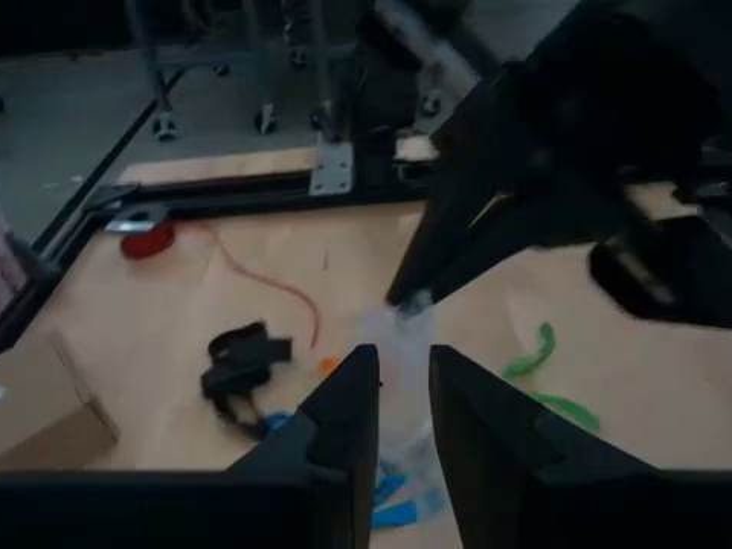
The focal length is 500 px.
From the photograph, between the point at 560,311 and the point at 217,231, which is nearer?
the point at 560,311

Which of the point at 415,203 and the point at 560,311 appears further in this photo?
the point at 415,203

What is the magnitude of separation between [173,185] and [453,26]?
0.55 meters

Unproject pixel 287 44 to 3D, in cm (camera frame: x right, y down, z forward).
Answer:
(-51.1, -149.2, 320.2)

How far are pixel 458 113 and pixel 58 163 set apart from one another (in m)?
2.88

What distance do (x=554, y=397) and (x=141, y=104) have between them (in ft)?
10.98

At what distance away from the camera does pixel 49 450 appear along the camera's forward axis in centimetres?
33.4

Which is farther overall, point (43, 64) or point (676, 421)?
point (43, 64)

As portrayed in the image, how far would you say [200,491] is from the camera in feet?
0.11

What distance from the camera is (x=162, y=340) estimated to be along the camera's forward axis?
453mm

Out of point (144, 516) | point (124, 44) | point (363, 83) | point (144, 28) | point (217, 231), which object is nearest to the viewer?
point (144, 516)

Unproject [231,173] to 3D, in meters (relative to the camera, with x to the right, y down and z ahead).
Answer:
(-0.191, -0.143, 0.696)

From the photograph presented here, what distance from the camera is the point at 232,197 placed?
623 millimetres

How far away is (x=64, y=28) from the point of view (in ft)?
12.15

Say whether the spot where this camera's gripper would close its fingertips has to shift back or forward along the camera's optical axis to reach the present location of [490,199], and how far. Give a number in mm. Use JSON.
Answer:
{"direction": "forward", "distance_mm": 67}

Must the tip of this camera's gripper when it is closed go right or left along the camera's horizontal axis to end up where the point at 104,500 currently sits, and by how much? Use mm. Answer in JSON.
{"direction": "left", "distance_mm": 27}

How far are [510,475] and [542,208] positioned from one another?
0.13m

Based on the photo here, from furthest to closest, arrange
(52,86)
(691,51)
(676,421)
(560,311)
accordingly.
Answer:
(52,86), (560,311), (676,421), (691,51)

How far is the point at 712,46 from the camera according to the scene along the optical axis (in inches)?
5.16

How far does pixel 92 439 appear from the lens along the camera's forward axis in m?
0.35

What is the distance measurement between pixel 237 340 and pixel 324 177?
0.941 feet

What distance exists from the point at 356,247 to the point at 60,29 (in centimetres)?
433.2

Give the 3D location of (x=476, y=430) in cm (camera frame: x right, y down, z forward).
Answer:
(1.7, 2.4, 7.5)

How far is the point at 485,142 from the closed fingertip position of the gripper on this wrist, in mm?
98

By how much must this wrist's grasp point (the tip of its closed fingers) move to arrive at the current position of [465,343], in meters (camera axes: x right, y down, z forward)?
(0.077, 0.039, 0.314)

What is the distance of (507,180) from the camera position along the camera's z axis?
0.578 feet

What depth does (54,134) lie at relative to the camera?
9.205ft
